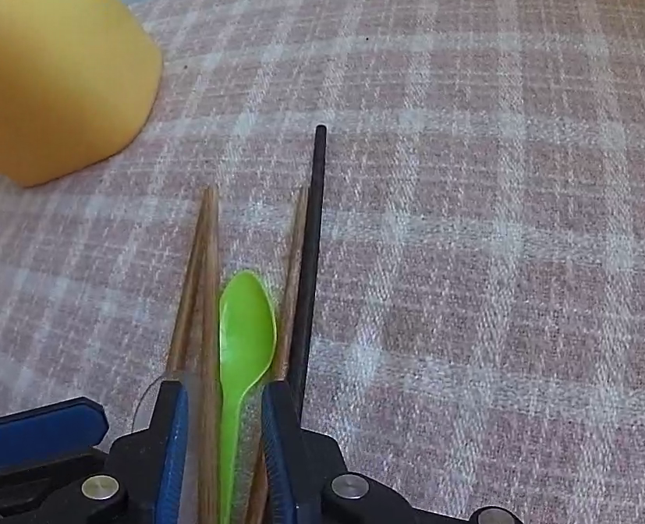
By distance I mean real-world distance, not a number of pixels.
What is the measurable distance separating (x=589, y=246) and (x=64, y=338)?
0.718 feet

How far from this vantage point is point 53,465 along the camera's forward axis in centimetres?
11.0

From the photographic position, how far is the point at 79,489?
0.071 m

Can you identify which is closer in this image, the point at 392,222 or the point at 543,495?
the point at 543,495

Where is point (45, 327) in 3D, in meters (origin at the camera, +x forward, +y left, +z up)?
(0.205, 0.134, -0.033)

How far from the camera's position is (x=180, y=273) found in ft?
0.627

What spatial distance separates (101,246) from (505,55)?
206 mm

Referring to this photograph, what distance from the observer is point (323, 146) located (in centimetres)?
19.0

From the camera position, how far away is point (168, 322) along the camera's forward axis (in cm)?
18.2

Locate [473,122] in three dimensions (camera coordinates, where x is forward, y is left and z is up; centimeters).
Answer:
(17.4, -6.0, 5.3)

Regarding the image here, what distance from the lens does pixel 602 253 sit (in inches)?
5.39

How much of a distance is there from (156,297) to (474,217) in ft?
0.421

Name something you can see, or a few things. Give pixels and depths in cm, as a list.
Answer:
- wooden chopsticks (202, 300): 17.9 cm
- yellow cup (23, 58): 16.9 cm
- cloth (546, 222): 14.9 cm

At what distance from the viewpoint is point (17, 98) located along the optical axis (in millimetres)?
186

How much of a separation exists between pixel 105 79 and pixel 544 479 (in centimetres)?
24.8

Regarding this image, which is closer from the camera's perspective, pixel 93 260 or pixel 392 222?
pixel 392 222

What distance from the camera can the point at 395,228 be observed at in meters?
0.167

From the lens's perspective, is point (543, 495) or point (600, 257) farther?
point (600, 257)
